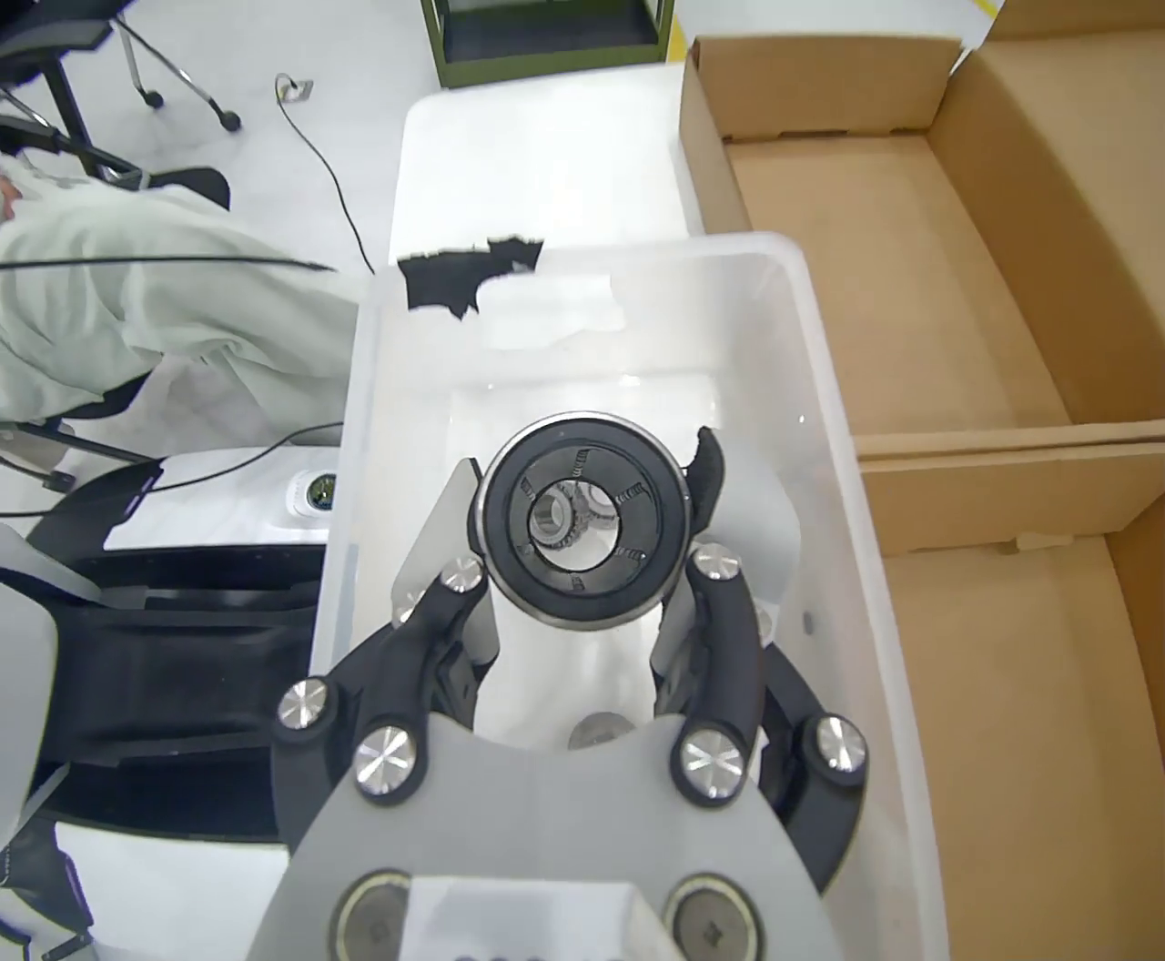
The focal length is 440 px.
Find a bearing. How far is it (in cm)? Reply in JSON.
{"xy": [653, 521], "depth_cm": 10.1}
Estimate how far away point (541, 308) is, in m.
0.22
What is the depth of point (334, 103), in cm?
136.8
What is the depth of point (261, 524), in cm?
49.0
